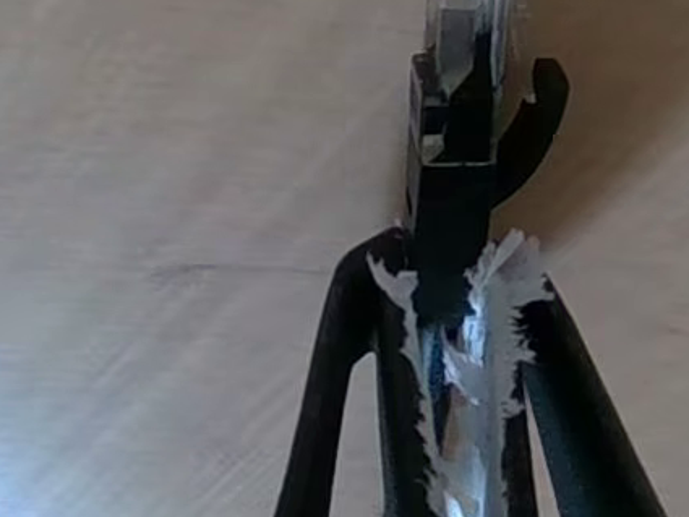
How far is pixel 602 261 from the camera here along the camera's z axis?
0.118 meters

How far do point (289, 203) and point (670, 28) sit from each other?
43 mm

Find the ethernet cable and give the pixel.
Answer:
[453, 132]

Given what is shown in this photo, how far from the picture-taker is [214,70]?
0.107 m

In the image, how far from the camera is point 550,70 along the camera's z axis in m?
0.107

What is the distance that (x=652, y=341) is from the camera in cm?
12.3

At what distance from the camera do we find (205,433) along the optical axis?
5.16 inches

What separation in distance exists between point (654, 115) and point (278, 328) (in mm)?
48

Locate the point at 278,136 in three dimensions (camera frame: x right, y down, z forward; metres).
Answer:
(-0.007, -0.013, 0.111)

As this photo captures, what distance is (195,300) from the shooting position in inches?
4.78

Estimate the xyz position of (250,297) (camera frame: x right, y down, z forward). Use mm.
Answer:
(-11, 5, 121)

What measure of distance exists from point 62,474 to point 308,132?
0.188ft

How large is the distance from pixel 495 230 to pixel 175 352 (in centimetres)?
4.0

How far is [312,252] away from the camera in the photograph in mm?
118

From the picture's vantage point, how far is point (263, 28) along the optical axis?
10.5 centimetres
